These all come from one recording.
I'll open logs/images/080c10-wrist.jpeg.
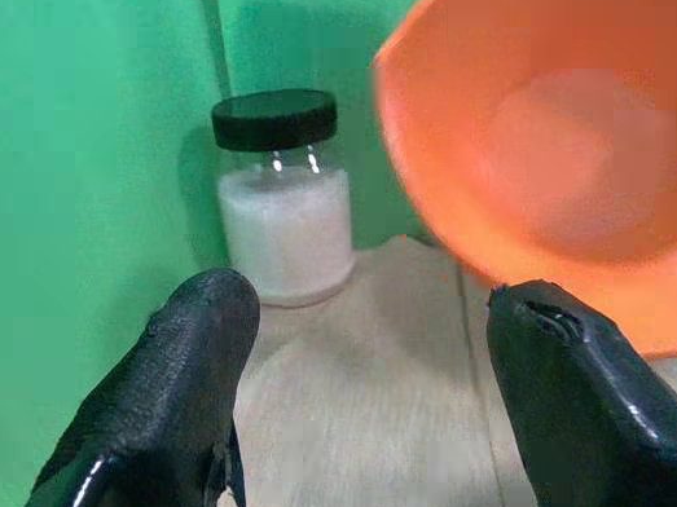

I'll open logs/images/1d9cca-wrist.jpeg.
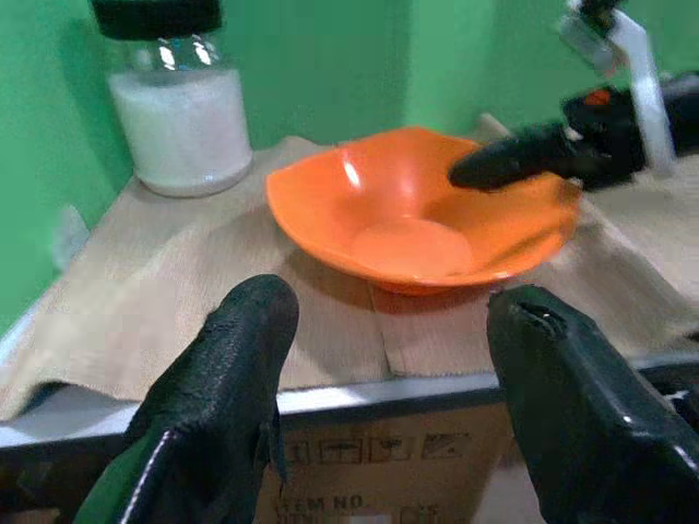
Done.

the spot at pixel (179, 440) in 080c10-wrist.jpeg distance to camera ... 6.2 centimeters
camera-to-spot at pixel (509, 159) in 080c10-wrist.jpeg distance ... 28.1 centimeters
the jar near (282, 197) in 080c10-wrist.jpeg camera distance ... 39.3 centimeters
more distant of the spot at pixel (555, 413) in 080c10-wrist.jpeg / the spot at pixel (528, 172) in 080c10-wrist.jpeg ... The spot at pixel (528, 172) in 080c10-wrist.jpeg
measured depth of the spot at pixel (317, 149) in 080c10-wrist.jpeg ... 39.2 centimeters
